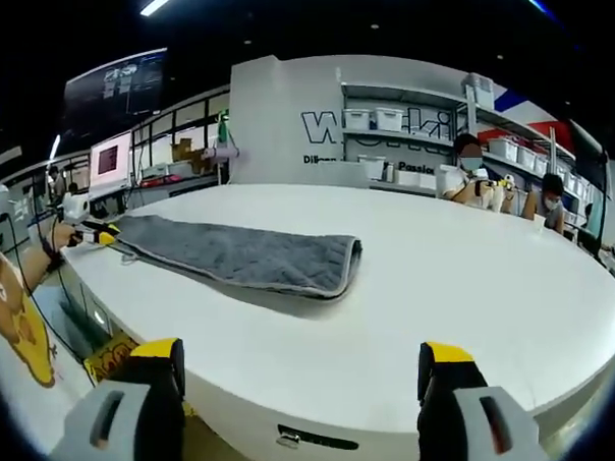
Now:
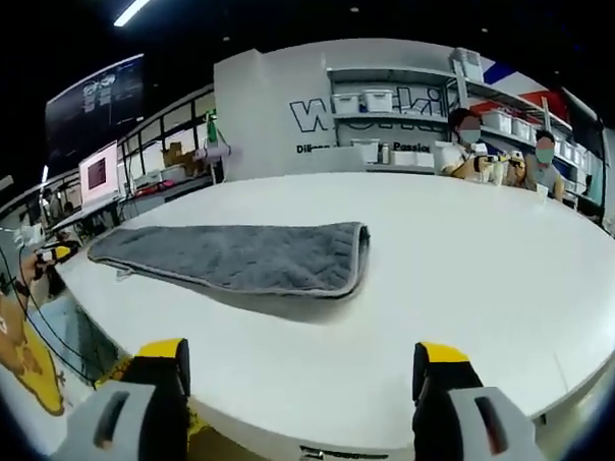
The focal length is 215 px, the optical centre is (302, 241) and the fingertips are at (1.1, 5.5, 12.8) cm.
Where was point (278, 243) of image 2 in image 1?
[278, 247]
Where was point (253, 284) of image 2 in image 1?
[254, 279]
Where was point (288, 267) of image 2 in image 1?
[286, 267]
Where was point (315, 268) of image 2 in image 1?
[310, 272]
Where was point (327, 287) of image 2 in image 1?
[320, 287]
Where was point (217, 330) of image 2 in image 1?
[218, 317]
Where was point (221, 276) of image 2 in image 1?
[225, 270]
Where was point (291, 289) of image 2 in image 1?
[289, 285]
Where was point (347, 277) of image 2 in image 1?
[338, 283]
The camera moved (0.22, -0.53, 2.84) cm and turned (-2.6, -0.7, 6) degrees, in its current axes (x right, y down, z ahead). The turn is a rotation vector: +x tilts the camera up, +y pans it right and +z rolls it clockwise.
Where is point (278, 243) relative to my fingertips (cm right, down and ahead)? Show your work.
In image 1: (278, 247)
Lens distortion: small
Without the rotation = (278, 247) rotated by (2.6, 0.7, -6) degrees = (281, 240)
Disparity in x = 281 - 278 = 3 px, too small to triangulate
Estimated depth ≈ 30.3 cm
Right of the camera = (x - centre x) · depth / focal length = (278 - 302) · 30.3 / 215 = -3.4 cm
Down from the camera = (y - centre y) · depth / focal length = (243 - 241) · 30.3 / 215 = 0.3 cm
Offset = (right, down, depth) - fingertips = (-3.4, 0.3, 30.3) - (1.1, 5.5, 12.8) = (-4.5, -5.2, 17.5) cm
Between the fingers? no
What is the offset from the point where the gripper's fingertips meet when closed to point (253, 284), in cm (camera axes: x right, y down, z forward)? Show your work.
In image 1: (254, 279)
Lens distortion: small
Without the rotation = (254, 279) rotated by (2.6, 0.7, -6) degrees = (261, 274)
Disparity in y = 274 - 284 = -10 px
Pixels from centre = 274 - 241 = 33 px
Depth = (focal length · move down - pixels from centre · move ahead) / disparity = (215 · (-0.53) - 33 · 2.84) / (-10) = (-113.95 - 93.72) / (-10) = -207.67 / (-10) = 20.8 cm
Right of the camera ≈ -5.0 cm
Down from the camera ≈ 4.3 cm
Offset = (right, down, depth) - fingertips = (-5.0, 4.3, 20.8) - (1.1, 5.5, 12.8) = (-6.1, -1.2, 8.0) cm
Between the fingers? no
